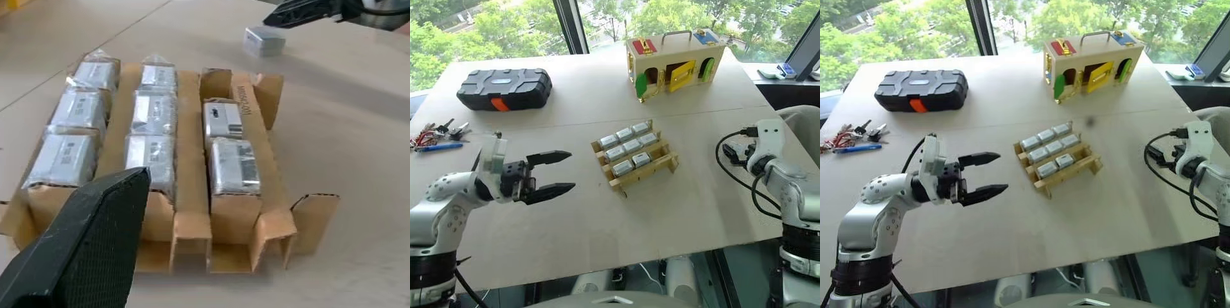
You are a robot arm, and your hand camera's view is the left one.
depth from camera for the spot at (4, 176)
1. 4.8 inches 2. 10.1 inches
2
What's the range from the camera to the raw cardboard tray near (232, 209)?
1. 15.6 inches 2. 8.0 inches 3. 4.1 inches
2
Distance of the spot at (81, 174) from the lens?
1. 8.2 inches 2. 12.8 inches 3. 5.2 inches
1
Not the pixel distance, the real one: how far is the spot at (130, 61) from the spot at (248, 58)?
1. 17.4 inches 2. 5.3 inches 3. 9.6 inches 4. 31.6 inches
2
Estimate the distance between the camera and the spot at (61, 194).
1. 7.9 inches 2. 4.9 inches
1
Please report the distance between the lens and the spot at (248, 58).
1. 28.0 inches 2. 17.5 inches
2
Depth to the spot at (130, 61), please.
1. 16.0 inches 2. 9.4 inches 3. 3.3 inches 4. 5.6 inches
1
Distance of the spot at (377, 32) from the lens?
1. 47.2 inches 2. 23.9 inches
2
